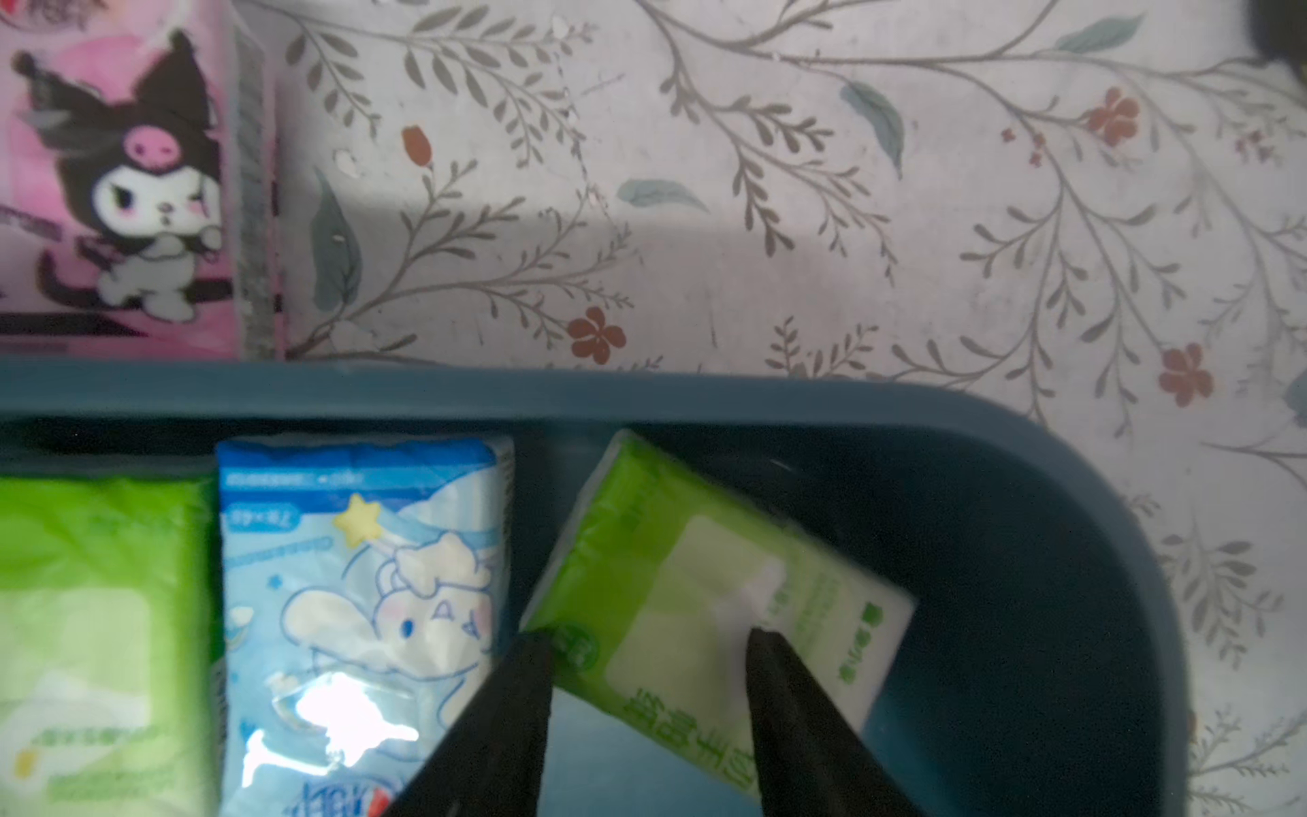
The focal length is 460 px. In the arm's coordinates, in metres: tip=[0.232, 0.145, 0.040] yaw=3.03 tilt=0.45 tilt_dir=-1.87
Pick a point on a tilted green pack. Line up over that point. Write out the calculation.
Tilted green pack: pixel (706, 558)
Spot straight below the gripper: (650, 661)
Gap right in the image ≈ 0.010 m
Gap up in the image ≈ 0.022 m
Image right, in the arm's axes = (cos(yaw), sin(yaw)) = (cos(3.03), sin(3.03)) = (-0.994, 0.111)
Image up, in the arm's axes = (-sin(yaw), cos(yaw)) = (-0.111, -0.994)
Move = gap right · image right + gap up · image up = 0.010 · (-0.994, 0.111) + 0.022 · (-0.111, -0.994) = (-0.012, -0.021) m
Target = tip + move = (0.232, 0.145) + (-0.012, -0.021) = (0.220, 0.124) m
Length of the move = √((-0.012)² + (-0.021)²) = 0.024 m
Already lined up (within 0.02 m)? 0.024 ≥ 0.02, so no
